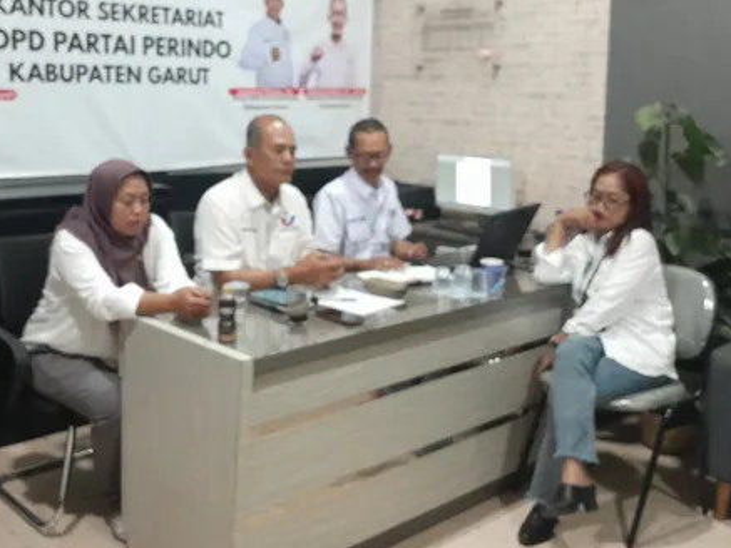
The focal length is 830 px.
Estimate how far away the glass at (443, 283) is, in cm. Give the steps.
Endpoints: (444, 265), (441, 297)
True span ≈ 11.0 cm
Span in the image = √((444 − 441)² + (297 − 265)²) = 32 px
Distance from the camera = focal length × true span / span in the image = 830 × 11.0 / 32 = 285.3 cm
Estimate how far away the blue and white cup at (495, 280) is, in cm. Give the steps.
Endpoints: (493, 257), (493, 298)
True span ≈ 14.0 cm
Span in the image = 298 − 257 = 41 px
Distance from the camera = focal length × true span / span in the image = 830 × 14.0 / 41 = 283.4 cm
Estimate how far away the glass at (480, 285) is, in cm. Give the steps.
Endpoints: (478, 266), (480, 300)
True span ≈ 11.6 cm
Span in the image = √((480 − 478)² + (300 − 266)²) = 34 px
Distance from the camera = focal length × true span / span in the image = 830 × 11.6 / 34 = 283.2 cm
